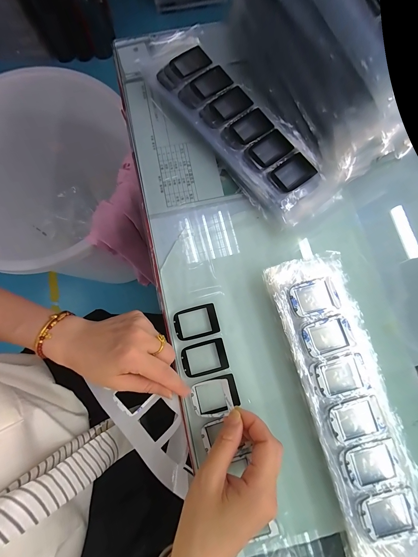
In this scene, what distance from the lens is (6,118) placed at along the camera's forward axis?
25.76 inches

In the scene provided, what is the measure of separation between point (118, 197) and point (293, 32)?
0.401 metres

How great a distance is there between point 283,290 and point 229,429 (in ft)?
0.486

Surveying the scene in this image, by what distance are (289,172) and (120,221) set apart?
36.9cm

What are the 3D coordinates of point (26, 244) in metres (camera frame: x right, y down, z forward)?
(-0.650, -0.119, 0.845)

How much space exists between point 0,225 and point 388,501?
1.079 meters

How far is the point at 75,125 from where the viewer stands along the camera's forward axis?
28.19 inches

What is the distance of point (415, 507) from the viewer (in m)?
0.220

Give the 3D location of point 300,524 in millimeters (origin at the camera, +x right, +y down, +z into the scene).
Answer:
(97, 261, 252)

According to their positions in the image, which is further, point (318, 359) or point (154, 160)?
point (154, 160)

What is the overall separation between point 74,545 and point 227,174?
45.9 centimetres

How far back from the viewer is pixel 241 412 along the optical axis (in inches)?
9.16

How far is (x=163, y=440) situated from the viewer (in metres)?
0.258

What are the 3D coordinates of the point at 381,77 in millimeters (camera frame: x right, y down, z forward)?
(155, -180, 213)

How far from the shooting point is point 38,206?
847mm

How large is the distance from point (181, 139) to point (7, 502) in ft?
1.311

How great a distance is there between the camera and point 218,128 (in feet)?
1.008

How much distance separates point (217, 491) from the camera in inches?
7.47

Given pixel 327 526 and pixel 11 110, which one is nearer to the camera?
pixel 327 526

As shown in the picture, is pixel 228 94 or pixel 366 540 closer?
pixel 366 540

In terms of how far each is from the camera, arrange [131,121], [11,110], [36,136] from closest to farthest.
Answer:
[131,121] < [11,110] < [36,136]

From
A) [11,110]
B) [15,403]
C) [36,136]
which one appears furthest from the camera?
[36,136]

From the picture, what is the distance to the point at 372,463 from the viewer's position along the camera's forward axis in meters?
0.229
